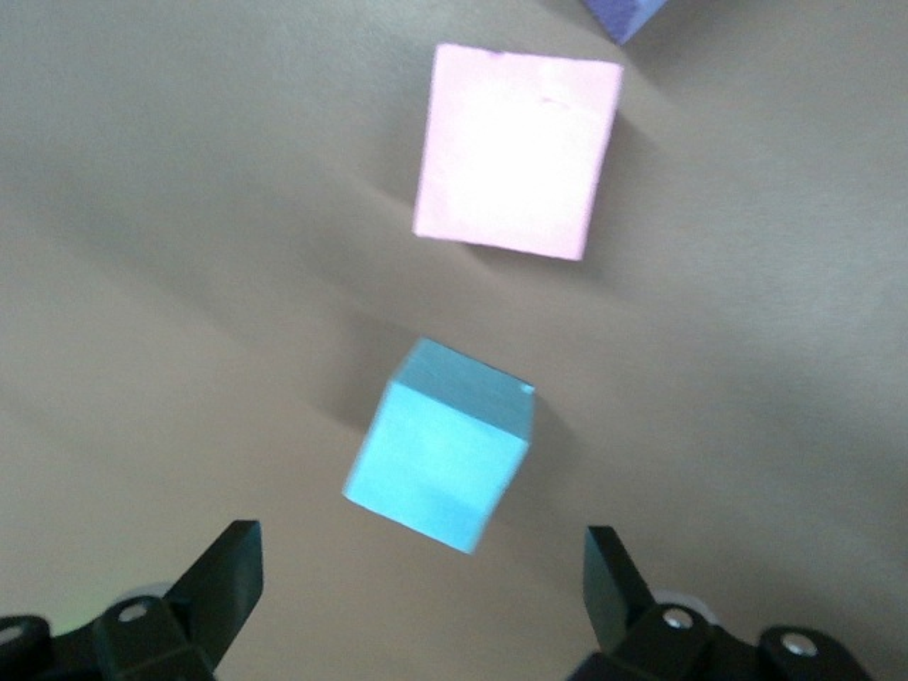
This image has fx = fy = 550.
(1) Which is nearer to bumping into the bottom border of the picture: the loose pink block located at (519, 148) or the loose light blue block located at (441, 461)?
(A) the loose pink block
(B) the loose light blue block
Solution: (B)
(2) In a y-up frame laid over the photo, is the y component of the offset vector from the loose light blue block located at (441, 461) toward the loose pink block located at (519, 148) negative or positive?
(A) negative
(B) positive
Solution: (B)
